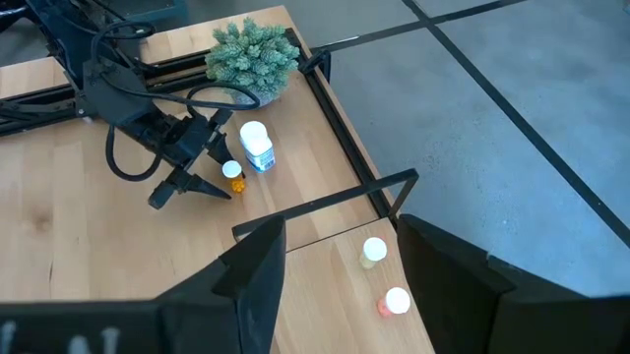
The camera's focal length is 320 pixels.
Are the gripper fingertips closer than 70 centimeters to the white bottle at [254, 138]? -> Yes.
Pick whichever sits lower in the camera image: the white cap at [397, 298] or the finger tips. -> The white cap at [397, 298].
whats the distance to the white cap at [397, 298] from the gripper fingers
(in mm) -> 273 millimeters.
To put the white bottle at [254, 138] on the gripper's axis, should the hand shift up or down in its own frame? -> Down.
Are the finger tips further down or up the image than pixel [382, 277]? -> Up.
